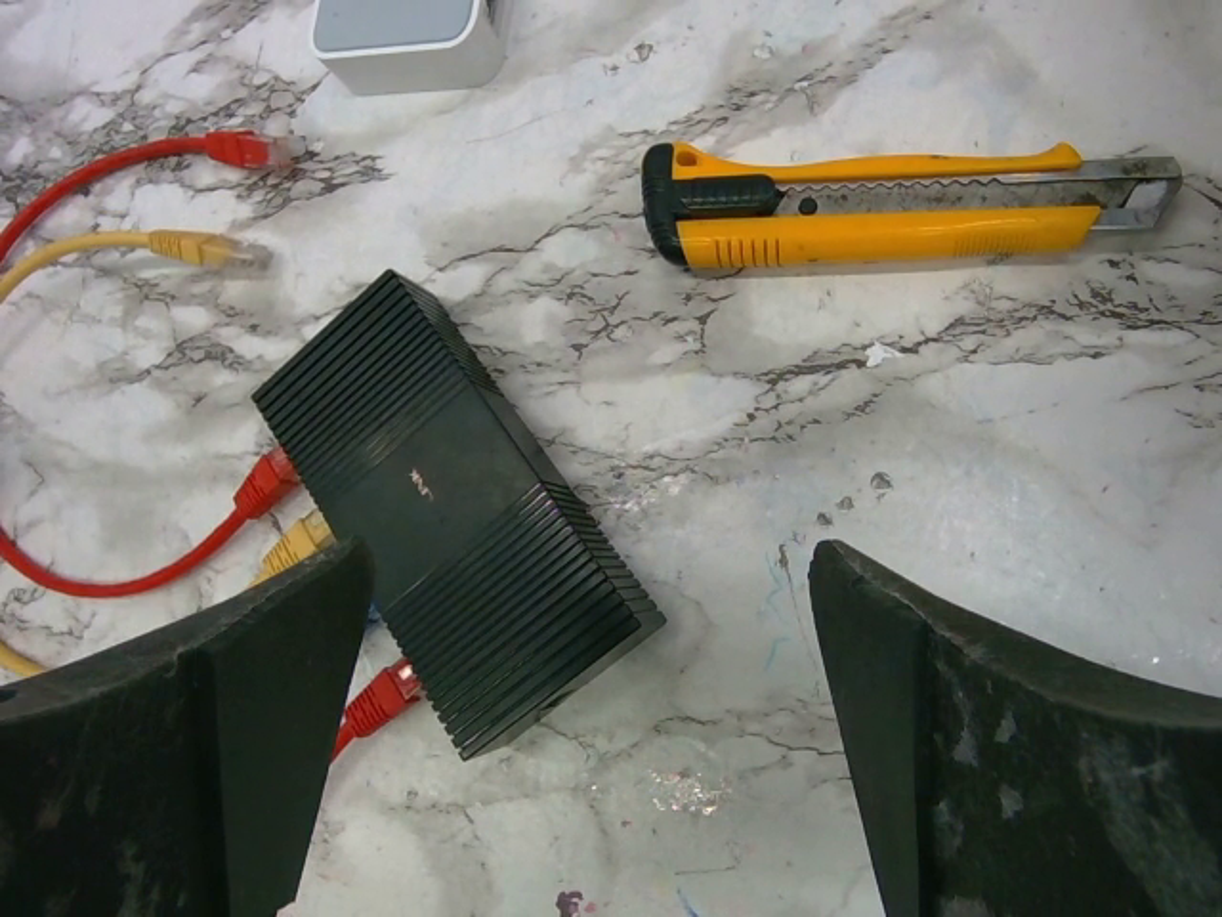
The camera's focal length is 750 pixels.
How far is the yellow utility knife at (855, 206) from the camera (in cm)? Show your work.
Actual size ~ 14.0 cm
Edges: (644, 206), (1165, 206)
Apparent size = 1165 - 644 = 521 px
Depth = focal length * actual size / apparent size = 750 * 14.0 / 521 = 20.2 cm
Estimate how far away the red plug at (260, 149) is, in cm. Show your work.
Actual size ~ 4.0 cm
Edges: (205, 149), (302, 149)
Apparent size = 302 - 205 = 97 px
Depth = focal length * actual size / apparent size = 750 * 4.0 / 97 = 30.9 cm
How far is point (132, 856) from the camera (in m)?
0.08
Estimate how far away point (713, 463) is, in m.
0.23
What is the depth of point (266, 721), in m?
0.11
